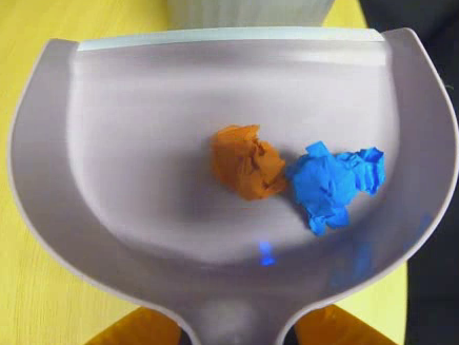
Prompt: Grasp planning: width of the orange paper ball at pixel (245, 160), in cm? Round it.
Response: I'd say 3 centimeters.

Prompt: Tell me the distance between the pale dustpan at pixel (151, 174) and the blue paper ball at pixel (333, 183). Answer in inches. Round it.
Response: The distance is about 3 inches.

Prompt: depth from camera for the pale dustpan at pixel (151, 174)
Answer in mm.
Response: It's 160 millimeters away.

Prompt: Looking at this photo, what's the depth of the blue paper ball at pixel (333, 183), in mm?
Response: I'd say 145 millimeters.

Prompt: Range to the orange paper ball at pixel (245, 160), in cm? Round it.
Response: Close to 16 centimeters.

